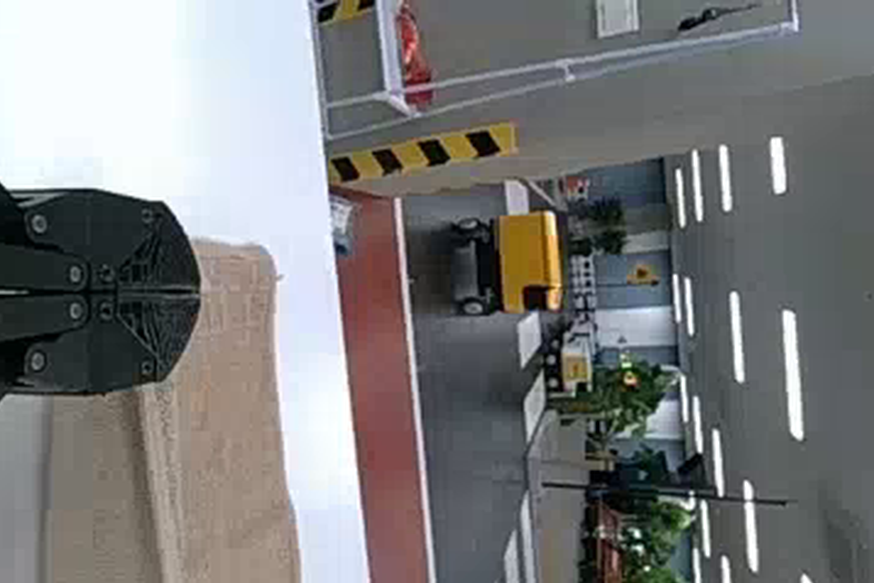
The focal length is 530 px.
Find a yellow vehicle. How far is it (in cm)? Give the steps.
Location: (515, 241)
Endpoints: (505, 215), (512, 313)
Span in the image = √((512 - 505)² + (313 - 215)²) = 98 px
Actual span ≈ 72.7 cm
Depth = focal length · actual span / span in the image = 530 · 72.7 / 98 = 393.2 cm
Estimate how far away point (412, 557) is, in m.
2.877
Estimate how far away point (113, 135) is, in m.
0.344
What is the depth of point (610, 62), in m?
1.715
